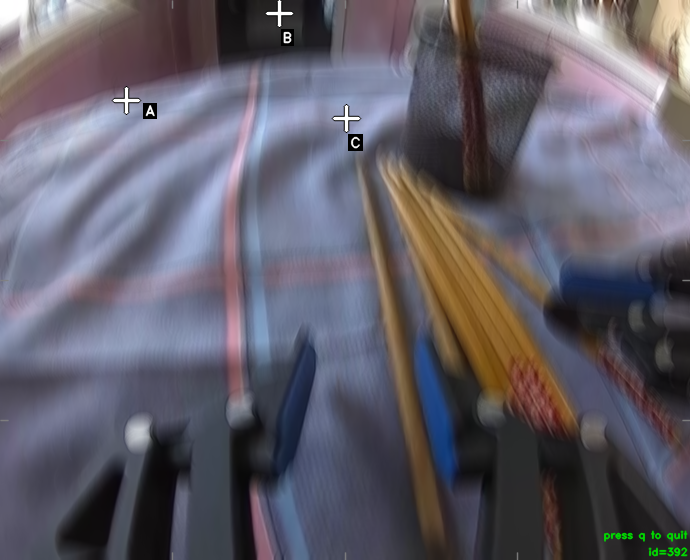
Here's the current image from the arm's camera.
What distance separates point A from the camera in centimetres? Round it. about 25 cm
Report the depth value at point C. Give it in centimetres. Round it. about 25 cm
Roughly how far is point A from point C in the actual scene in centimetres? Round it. about 22 cm
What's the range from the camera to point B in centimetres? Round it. about 164 cm
